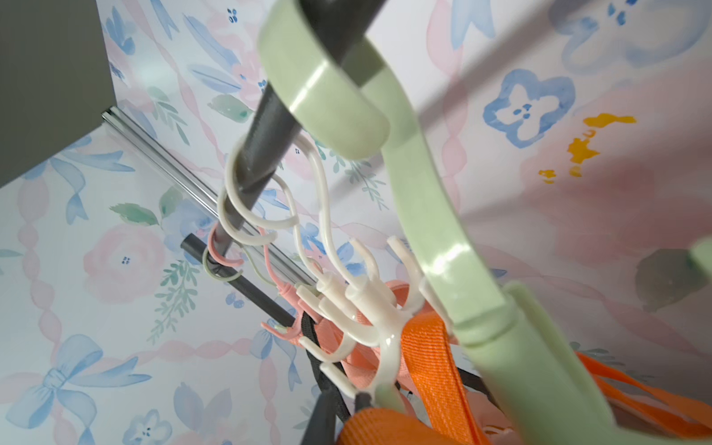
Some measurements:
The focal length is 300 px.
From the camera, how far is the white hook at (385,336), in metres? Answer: roughly 0.157 m
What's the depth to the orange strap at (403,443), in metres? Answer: roughly 0.066 m
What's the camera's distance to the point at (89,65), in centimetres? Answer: roughly 54.0 cm
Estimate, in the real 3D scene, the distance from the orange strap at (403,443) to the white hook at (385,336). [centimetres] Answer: roughly 9.1 cm
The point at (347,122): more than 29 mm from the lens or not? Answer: yes
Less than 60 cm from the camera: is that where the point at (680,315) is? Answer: yes
